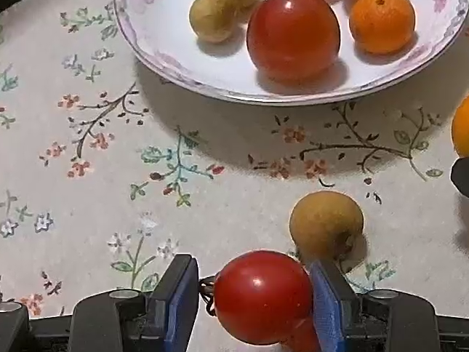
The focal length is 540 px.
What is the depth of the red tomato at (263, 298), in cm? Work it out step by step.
True span ≈ 2.8 cm
Endpoints: (263, 250), (263, 345)
Span in the image = 345 - 250 = 95 px
Distance = focal length * true span / span in the image = 540 * 2.8 / 95 = 15.9 cm
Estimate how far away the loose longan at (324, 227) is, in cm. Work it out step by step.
True span ≈ 2.8 cm
Endpoints: (289, 228), (363, 226)
Span in the image = sqrt((363 - 289)^2 + (228 - 226)^2) = 74 px
Distance = focal length * true span / span in the image = 540 * 2.8 / 74 = 20.4 cm
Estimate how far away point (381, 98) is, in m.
0.257
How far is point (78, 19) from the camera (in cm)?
31.5
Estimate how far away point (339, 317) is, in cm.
11.4
